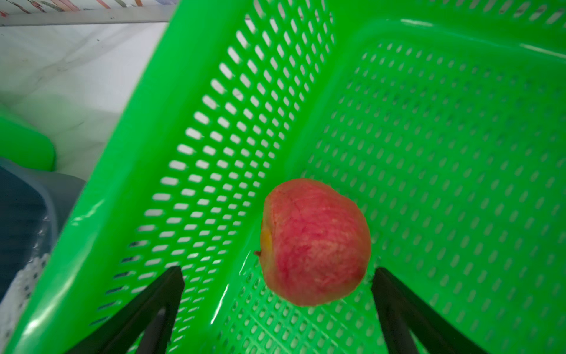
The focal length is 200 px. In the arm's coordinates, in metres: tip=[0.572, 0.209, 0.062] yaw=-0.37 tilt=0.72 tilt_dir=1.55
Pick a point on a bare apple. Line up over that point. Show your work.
Bare apple: pixel (315, 242)
Going straight down, the gripper lands at: (278, 283)
Gap right in the picture ~ 0.020 m
Gap up in the picture ~ 0.021 m
Picture right, in the arm's axes = (cos(yaw), sin(yaw)) = (cos(-0.37), sin(-0.37)) = (0.932, -0.362)
Picture up, in the arm's axes = (-sin(yaw), cos(yaw)) = (0.362, 0.932)
Move = gap right * picture right + gap up * picture up = 0.020 * (0.932, -0.362) + 0.021 * (0.362, 0.932) = (0.026, 0.012) m
Target = tip + move = (0.572, 0.209) + (0.026, 0.012) = (0.598, 0.221) m
Distance to move = sqrt(0.026**2 + 0.012**2) = 0.029 m
Lined up before the move (within 0.02 m)? 0.029 >= 0.02, so no
